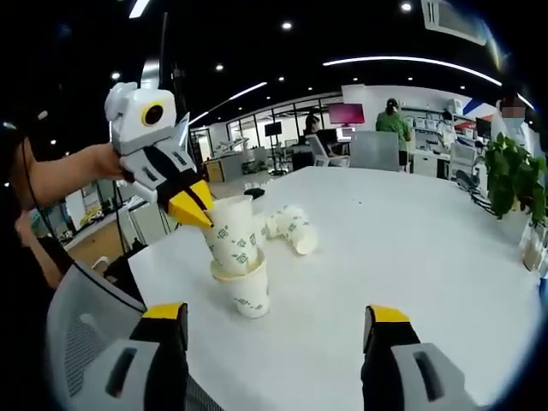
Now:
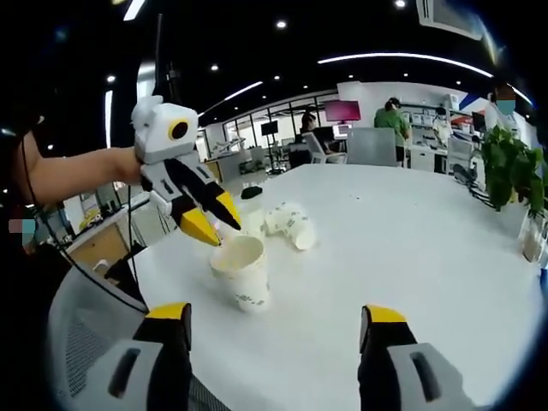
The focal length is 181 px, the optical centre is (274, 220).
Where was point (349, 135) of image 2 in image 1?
[353, 138]
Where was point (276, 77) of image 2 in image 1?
[281, 78]
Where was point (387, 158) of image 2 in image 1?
[390, 163]
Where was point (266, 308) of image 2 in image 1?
[265, 312]
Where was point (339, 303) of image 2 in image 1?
[339, 309]
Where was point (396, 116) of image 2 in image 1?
[398, 120]
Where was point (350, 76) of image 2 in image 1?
[355, 79]
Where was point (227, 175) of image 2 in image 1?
[229, 174]
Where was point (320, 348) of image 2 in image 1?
[319, 354]
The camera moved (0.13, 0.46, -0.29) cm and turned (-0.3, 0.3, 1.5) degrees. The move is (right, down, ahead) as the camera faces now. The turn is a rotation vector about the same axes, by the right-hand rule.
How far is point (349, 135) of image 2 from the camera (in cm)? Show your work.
Same point in image 1: (353, 138)
Lens distortion: too large to triangulate
Estimated depth ≈ 139.5 cm
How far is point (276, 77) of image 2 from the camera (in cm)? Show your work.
Same point in image 1: (281, 78)
Lens distortion: too large to triangulate
Estimated depth ≈ 331.0 cm
